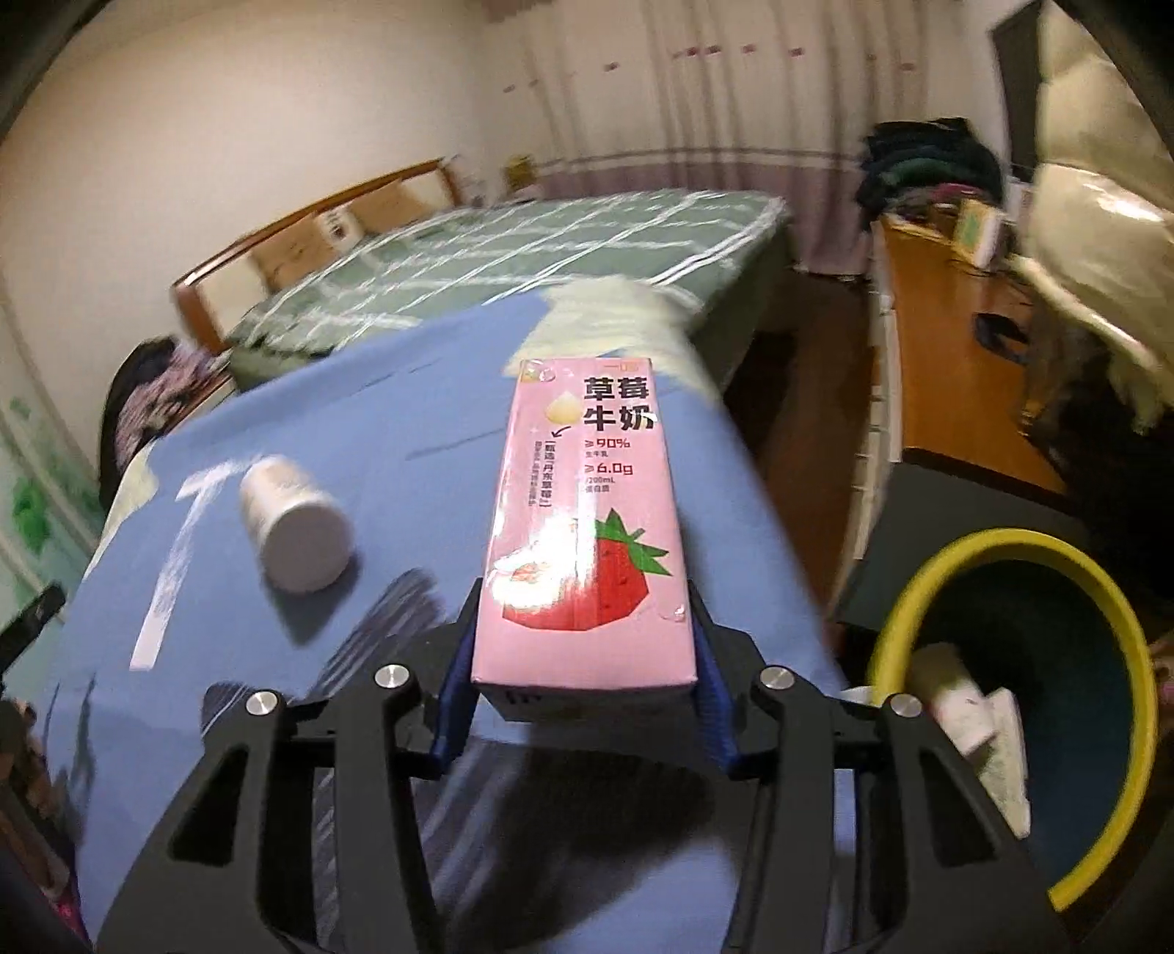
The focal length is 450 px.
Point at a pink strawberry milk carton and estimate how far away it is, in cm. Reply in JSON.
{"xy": [588, 529], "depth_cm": 10.7}
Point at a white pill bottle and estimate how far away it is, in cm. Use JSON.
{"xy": [298, 525], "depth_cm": 16.8}
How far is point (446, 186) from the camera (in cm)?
243.8
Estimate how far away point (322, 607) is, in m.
0.18
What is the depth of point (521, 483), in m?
0.12
